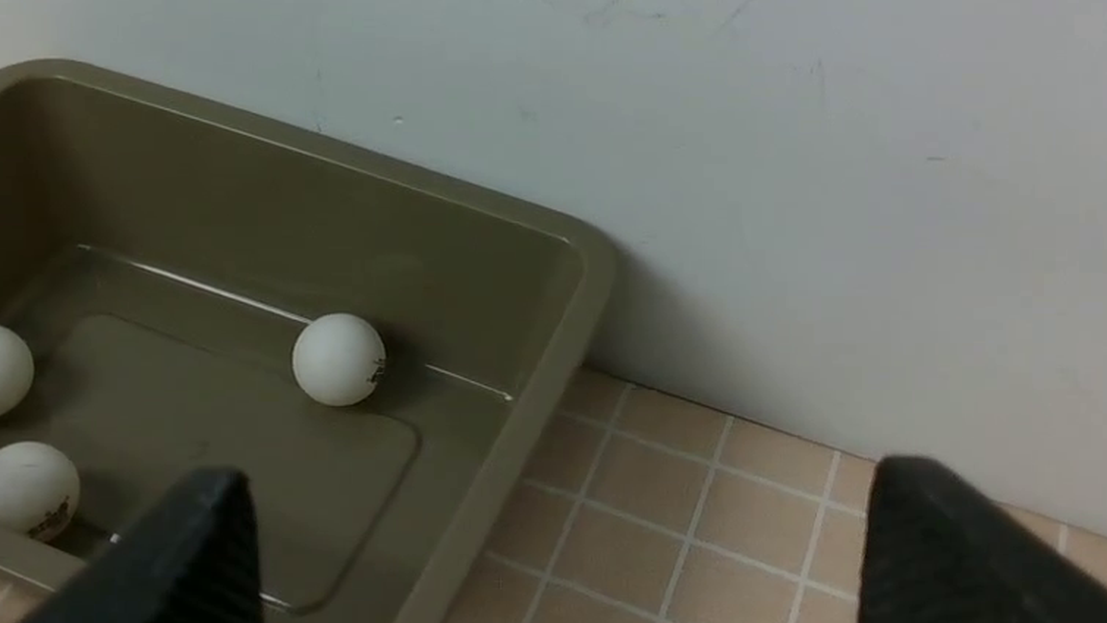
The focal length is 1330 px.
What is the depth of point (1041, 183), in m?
0.468
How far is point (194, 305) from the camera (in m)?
0.627
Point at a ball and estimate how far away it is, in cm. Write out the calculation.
Pixel: (339, 356)
Opposite edges: (292, 359), (386, 359)
Span in the image = 386 - 292 = 94 px
Physical span ~ 4.0 cm
Depth = focal length * physical span / span in the image = 1330 * 4.0 / 94 = 56.6 cm
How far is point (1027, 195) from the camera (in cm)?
47.3
